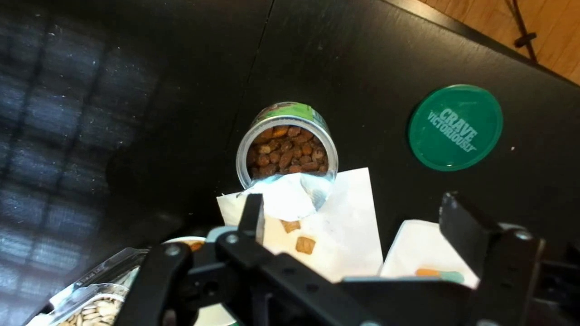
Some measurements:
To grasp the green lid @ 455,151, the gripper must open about 9cm.
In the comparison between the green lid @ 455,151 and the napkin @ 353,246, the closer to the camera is the green lid.
